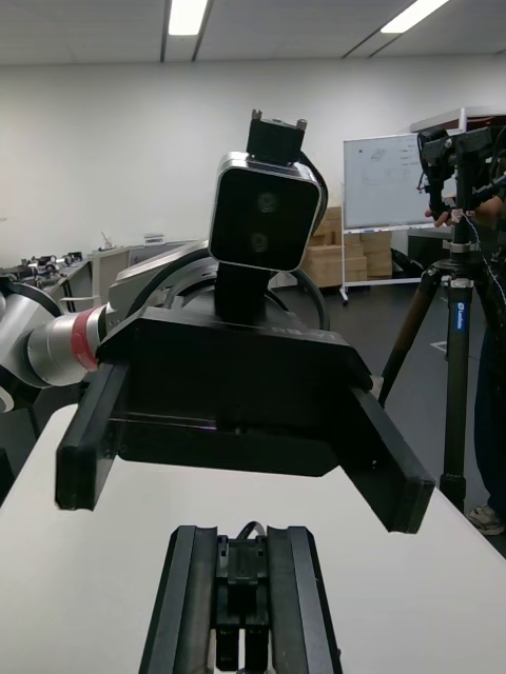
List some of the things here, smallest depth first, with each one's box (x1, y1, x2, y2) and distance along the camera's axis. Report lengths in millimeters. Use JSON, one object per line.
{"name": "black video camera", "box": [210, 111, 326, 272], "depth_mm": 167}
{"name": "black camera tripod", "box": [378, 127, 506, 512], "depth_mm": 899}
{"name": "white whiteboard", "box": [344, 134, 431, 229], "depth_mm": 4304}
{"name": "brown cardboard box", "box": [344, 234, 361, 246], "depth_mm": 4843}
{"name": "brown cardboard box", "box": [345, 244, 364, 259], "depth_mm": 4870}
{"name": "brown cardboard box", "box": [301, 245, 367, 288], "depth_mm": 4899}
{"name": "brown cardboard box", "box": [361, 232, 392, 255], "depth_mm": 4922}
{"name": "brown cardboard box", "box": [366, 250, 392, 278], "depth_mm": 4986}
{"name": "brown cardboard box", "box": [332, 229, 343, 246], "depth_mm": 5054}
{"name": "brown cardboard box", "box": [309, 232, 334, 246], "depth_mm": 5081}

